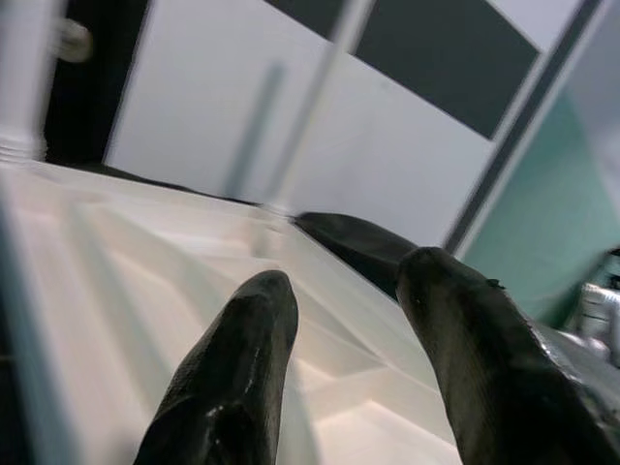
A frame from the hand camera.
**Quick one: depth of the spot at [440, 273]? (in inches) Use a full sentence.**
The spot at [440, 273] lies at roughly 3.3 inches from the camera.

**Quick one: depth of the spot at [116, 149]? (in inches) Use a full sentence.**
The spot at [116, 149] lies at roughly 22.9 inches from the camera.

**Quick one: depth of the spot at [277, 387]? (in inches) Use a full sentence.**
The spot at [277, 387] lies at roughly 2.9 inches from the camera.

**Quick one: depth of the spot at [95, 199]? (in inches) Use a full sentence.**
The spot at [95, 199] lies at roughly 12.7 inches from the camera.

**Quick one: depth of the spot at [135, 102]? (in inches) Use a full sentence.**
The spot at [135, 102] lies at roughly 22.4 inches from the camera.

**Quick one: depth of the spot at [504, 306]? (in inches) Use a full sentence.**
The spot at [504, 306] lies at roughly 2.8 inches from the camera.

